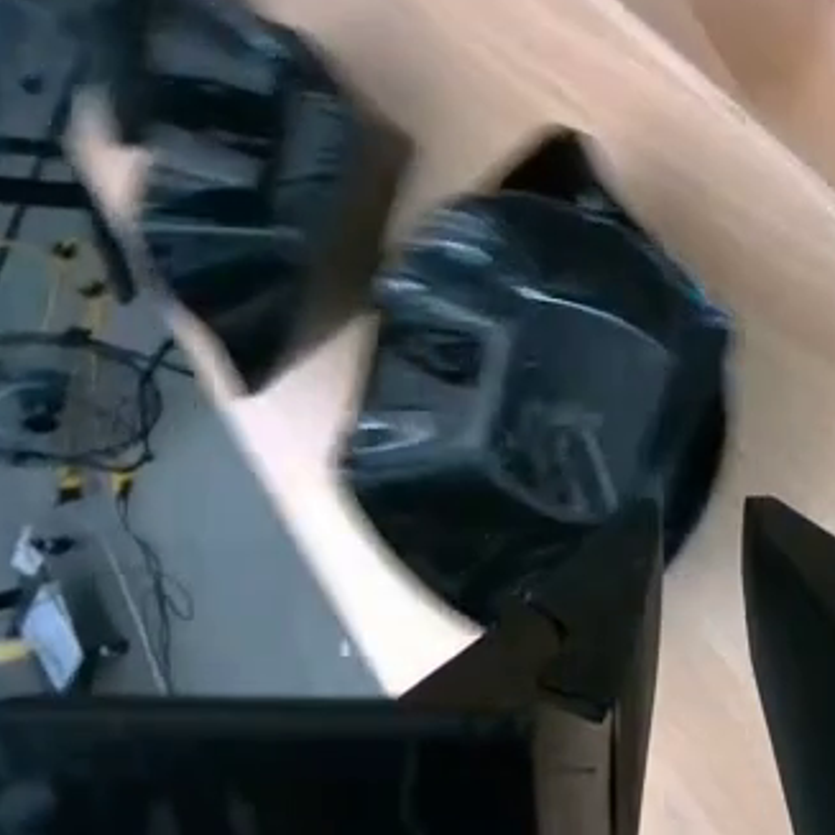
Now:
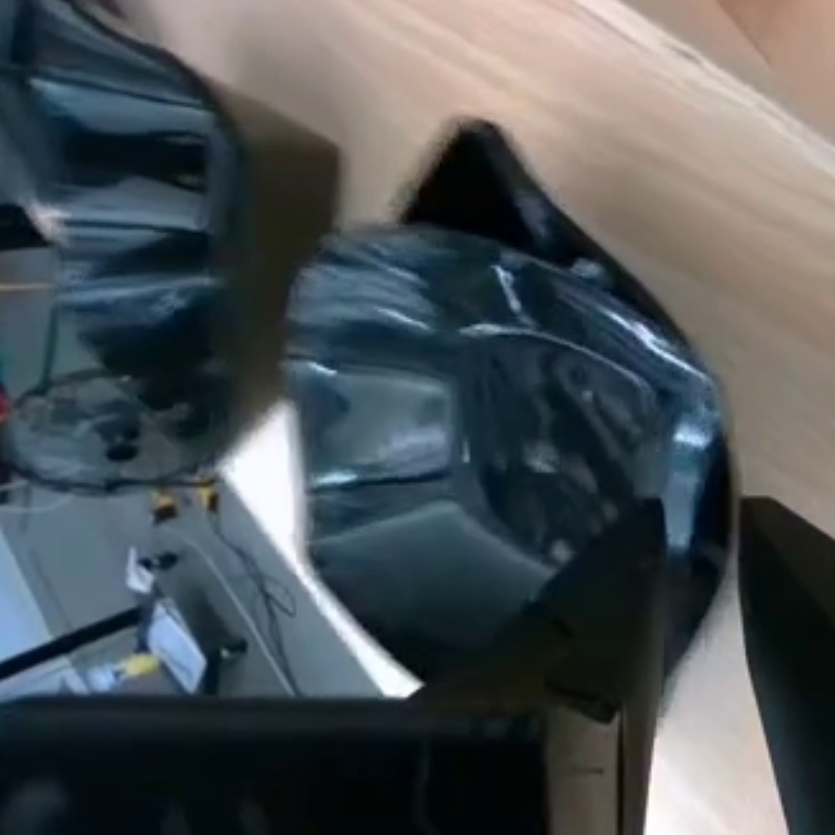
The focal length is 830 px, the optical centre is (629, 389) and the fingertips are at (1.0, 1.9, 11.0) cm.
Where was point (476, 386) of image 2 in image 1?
[527, 345]
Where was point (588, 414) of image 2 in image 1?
[617, 382]
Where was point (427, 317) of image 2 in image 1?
[506, 278]
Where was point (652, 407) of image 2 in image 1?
[671, 381]
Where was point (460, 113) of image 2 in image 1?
[552, 122]
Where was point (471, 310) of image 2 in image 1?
[543, 278]
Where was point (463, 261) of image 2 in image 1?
[547, 234]
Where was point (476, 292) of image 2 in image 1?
[551, 262]
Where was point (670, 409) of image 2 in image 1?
[685, 386]
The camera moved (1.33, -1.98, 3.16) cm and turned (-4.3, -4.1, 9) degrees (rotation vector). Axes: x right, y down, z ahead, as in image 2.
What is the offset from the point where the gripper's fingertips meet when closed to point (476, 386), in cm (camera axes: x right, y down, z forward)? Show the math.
Match in image 1: (527, 345)
Lens distortion: small
With the camera's turn undone = (527, 345) rotated by (4.3, 4.1, -9) degrees = (576, 295)
Shift in x = 576 - 476 = 100 px
Pixels from centre = 576 - 629 = -53 px
Depth = (focal length * move right - pixels from centre * move ahead) / shift = (830 * 1.33 - (-53) * 3.16) / 100 = (1103.9 - (-167.48)) / 100 = 1271.38 / 100 = 12.7 cm
Right of the camera = (x - centre x) * depth / focal length = (476 - 629) * 12.7 / 830 = -2.3 cm
Down from the camera = (y - centre y) * depth / focal length = (386 - 389) * 12.7 / 830 = 0.0 cm
Offset = (right, down, depth) - fingertips = (-2.3, 0.0, 12.7) - (1.0, 1.9, 11.0) = (-3.3, -1.9, 1.7) cm
Between the fingers? no
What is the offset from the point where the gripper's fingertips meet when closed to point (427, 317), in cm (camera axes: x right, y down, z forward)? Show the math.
Match in image 1: (506, 278)
Lens distortion: small
With the camera's turn undone = (506, 278) rotated by (4.3, 4.1, -9) degrees = (544, 231)
Shift in x = 544 - 427 = 117 px
Pixels from centre = 544 - 629 = -85 px
Depth = (focal length * move right - pixels from centre * move ahead) / shift = (830 * 1.33 - (-85) * 3.16) / 117 = (1103.9 - (-268.6)) / 117 = 1372.5 / 117 = 11.7 cm
Right of the camera = (x - centre x) * depth / focal length = (427 - 629) * 11.7 / 830 = -2.8 cm
Down from the camera = (y - centre y) * depth / focal length = (317 - 389) * 11.7 / 830 = -1.0 cm
Offset = (right, down, depth) - fingertips = (-2.8, -1.0, 11.7) - (1.0, 1.9, 11.0) = (-3.8, -2.9, 0.7) cm
Between the fingers? no
